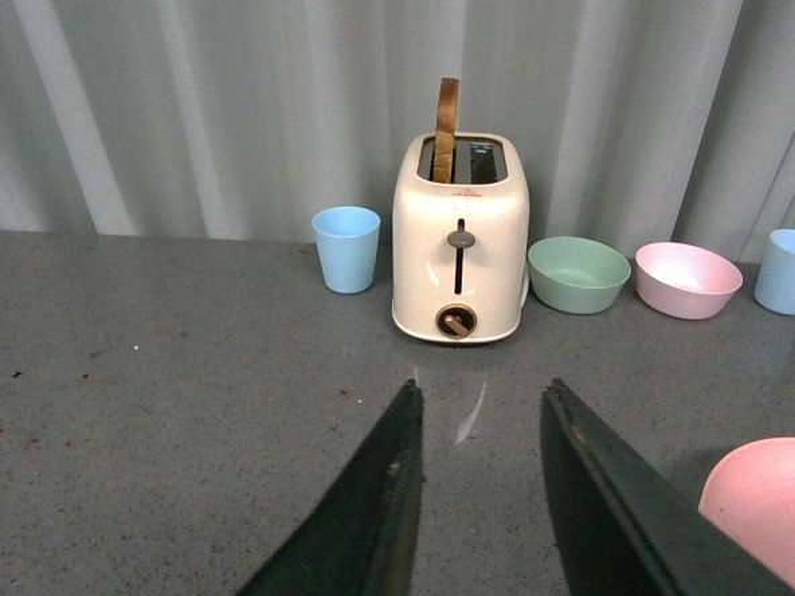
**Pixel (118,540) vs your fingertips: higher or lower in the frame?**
Lower.

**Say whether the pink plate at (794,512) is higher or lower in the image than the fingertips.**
Lower.

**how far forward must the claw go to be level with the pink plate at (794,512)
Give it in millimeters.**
181 millimeters.

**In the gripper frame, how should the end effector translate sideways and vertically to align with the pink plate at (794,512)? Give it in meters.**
0.264 meters right / 0.275 meters down.

